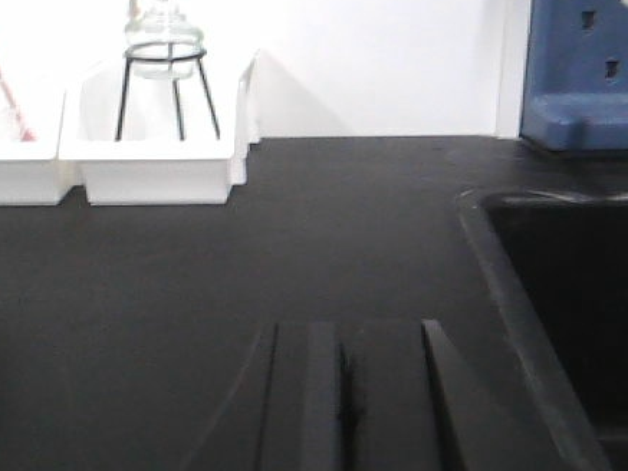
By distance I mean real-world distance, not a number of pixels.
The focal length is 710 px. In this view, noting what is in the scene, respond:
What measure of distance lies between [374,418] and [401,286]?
440 mm

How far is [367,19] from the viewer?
0.812m

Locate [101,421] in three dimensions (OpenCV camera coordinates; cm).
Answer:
(-11.5, 10.1, 40.6)

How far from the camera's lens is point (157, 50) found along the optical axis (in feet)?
2.252

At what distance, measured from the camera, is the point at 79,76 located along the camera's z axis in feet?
2.219

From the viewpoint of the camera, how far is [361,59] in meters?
0.833

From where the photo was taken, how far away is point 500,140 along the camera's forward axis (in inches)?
33.07

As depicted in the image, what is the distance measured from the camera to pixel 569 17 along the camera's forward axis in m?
0.774

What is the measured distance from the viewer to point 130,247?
604 millimetres

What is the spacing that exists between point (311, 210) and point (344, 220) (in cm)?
3.8

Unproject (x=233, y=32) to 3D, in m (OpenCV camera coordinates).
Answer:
(-0.094, -0.238, 0.825)

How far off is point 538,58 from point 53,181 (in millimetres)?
534

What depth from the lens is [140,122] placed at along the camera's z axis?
79.9 cm

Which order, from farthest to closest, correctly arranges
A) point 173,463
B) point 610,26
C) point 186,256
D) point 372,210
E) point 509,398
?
point 610,26 → point 372,210 → point 186,256 → point 509,398 → point 173,463

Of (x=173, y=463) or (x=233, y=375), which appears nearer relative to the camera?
(x=173, y=463)

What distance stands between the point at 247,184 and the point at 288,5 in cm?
23.2

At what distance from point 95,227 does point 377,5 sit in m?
0.405

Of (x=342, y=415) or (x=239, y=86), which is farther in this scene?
(x=239, y=86)

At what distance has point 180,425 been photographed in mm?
399

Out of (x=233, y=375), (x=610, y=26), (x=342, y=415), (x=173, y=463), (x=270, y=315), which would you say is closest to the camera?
(x=342, y=415)

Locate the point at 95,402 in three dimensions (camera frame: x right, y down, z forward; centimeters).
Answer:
(-12.3, 9.4, 42.0)

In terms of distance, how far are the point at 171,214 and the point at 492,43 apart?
1.401ft

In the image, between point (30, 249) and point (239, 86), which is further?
point (239, 86)
